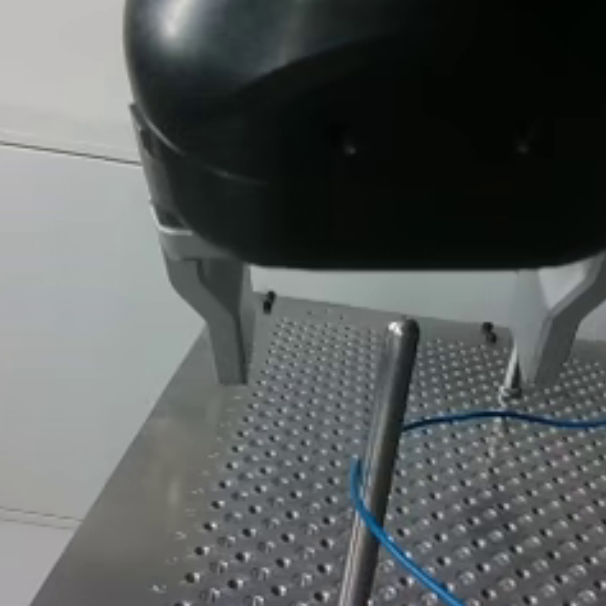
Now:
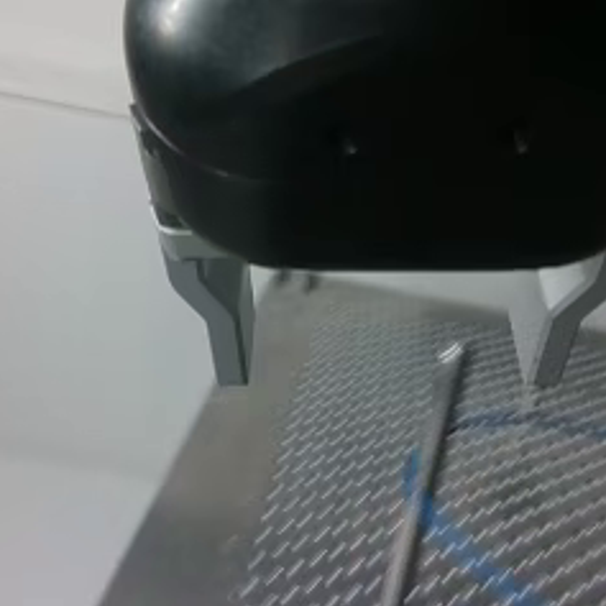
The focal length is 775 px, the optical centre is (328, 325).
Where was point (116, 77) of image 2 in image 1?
[70, 108]
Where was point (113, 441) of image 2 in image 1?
[77, 484]
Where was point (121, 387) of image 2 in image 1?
[83, 426]
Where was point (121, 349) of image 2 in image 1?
[82, 386]
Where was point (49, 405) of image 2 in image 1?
[8, 449]
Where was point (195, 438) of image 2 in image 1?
[130, 459]
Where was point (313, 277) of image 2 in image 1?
[273, 298]
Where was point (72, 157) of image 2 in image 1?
[24, 188]
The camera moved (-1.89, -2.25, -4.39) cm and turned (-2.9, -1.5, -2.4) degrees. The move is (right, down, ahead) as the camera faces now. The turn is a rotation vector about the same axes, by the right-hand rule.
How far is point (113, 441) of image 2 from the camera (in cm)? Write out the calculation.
In image 1: (77, 484)
Lens distortion: small
Without the rotation = (77, 484) rotated by (2.9, 1.5, 2.4) degrees = (96, 432)
Shift in x = 96 - 113 = -17 px
Pixels from centre = 96 - 328 = -232 px
Depth = (focal length * move right - pixels from centre * move ahead) / shift = (775 * (-1.89) - (-232) * (-4.39)) / (-17) = (-1464.75 - 1018.48) / (-17) = -2483.23 / (-17) = 146.1 cm
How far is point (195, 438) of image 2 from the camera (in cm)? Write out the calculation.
In image 1: (130, 459)
Lens distortion: small
Without the rotation = (130, 459) rotated by (2.9, 1.5, 2.4) degrees = (148, 410)
Shift in x = 148 - 195 = -47 px
Pixels from centre = 148 - 328 = -180 px
Depth = (focal length * move right - pixels from centre * move ahead) / shift = (775 * (-1.89) - (-180) * (-4.39)) / (-47) = (-1464.75 - 790.2) / (-47) = -2254.95 / (-47) = 48.0 cm
